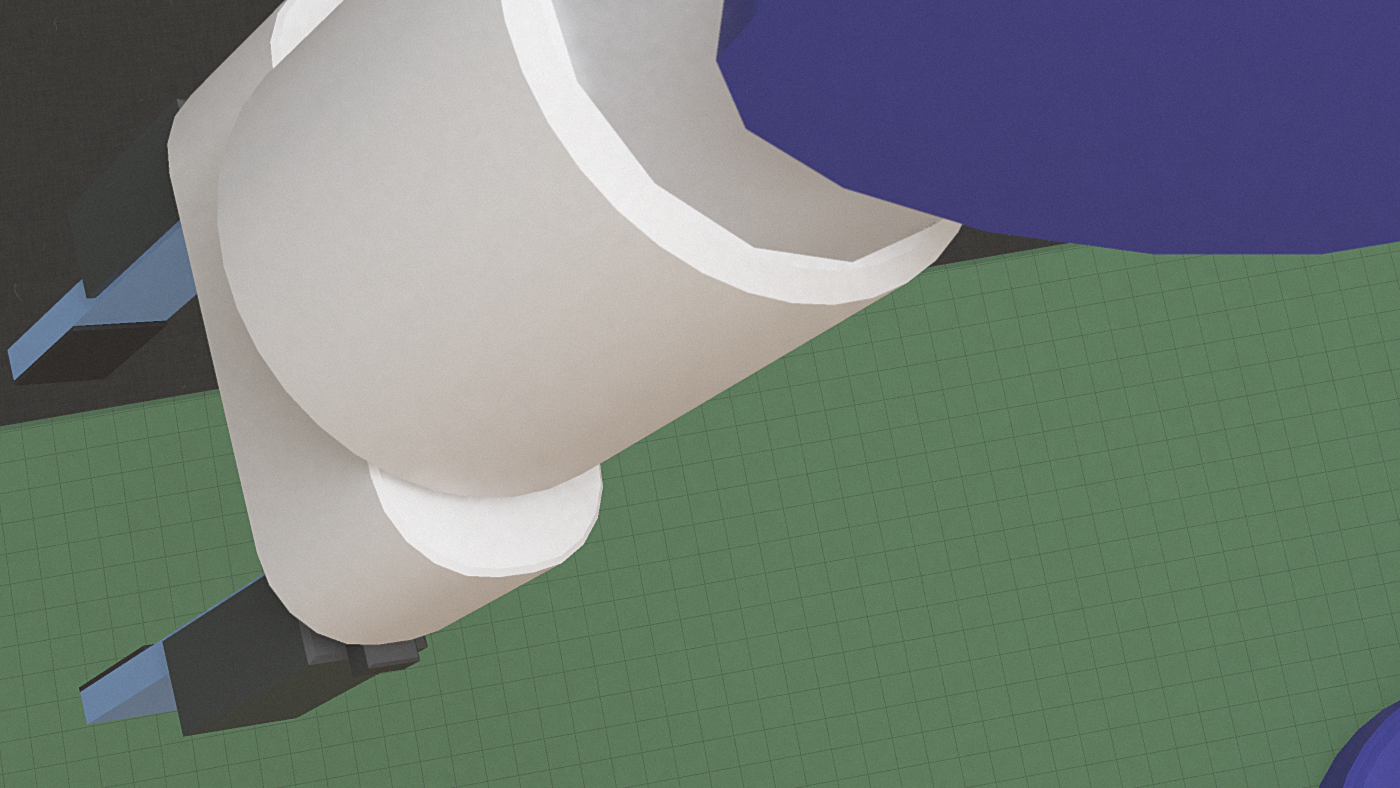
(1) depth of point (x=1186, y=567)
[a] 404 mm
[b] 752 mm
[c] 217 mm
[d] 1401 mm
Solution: [b] 752 mm
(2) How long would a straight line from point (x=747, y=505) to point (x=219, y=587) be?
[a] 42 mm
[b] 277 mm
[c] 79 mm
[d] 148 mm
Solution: [d] 148 mm
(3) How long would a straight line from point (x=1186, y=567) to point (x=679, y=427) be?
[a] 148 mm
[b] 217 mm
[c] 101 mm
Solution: [a] 148 mm
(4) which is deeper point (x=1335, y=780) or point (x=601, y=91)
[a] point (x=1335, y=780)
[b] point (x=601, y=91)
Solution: [a] point (x=1335, y=780)
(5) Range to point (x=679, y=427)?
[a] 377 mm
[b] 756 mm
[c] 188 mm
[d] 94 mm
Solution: [b] 756 mm
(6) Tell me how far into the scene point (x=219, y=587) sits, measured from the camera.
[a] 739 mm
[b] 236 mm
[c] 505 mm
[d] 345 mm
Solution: [a] 739 mm
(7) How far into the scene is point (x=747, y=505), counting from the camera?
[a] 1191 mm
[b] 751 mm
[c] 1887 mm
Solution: [b] 751 mm
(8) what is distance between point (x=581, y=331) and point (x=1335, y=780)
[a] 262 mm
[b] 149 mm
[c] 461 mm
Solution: [c] 461 mm
